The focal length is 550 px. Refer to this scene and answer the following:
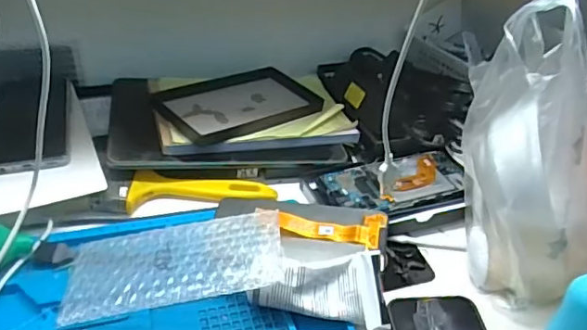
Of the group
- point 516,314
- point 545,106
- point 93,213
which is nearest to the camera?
point 545,106

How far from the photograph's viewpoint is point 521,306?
0.47 m

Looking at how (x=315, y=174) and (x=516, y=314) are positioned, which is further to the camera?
(x=315, y=174)

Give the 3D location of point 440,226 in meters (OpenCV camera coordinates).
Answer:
(0.145, 0.061, 0.548)

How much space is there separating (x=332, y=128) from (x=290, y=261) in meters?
0.21

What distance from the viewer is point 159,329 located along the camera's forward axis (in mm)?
420

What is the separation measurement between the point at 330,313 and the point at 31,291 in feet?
0.78

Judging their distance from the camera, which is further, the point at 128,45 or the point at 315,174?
the point at 128,45

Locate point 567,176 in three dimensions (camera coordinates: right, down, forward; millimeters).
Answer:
(203, 9, 414)

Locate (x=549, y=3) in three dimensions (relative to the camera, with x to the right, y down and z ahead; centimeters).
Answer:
(18.8, -11.9, 40.8)

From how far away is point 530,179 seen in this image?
0.42m

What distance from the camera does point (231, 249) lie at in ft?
1.43

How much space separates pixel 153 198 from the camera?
1.748 ft

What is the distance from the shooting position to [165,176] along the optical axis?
558 millimetres

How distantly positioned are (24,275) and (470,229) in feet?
1.27

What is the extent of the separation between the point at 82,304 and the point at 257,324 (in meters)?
0.14

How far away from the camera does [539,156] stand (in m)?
0.42

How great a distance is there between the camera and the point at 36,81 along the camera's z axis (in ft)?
2.07

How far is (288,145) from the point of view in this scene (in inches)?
22.89

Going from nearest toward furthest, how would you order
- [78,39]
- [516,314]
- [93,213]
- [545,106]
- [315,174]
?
[545,106] → [516,314] → [93,213] → [315,174] → [78,39]

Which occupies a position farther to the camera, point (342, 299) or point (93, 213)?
point (93, 213)

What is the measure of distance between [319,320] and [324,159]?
7.64 inches
